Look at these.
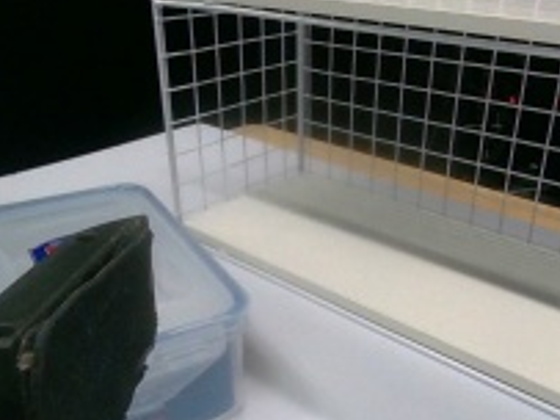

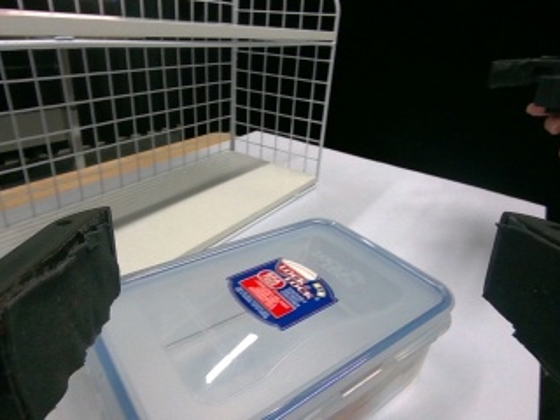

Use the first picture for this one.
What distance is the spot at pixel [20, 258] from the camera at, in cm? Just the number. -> 34.5
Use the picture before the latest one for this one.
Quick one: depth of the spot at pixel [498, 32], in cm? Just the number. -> 27.7
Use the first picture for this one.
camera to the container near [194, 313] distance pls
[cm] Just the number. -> 28.5
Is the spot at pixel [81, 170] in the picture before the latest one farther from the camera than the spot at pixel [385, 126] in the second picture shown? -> Nope.
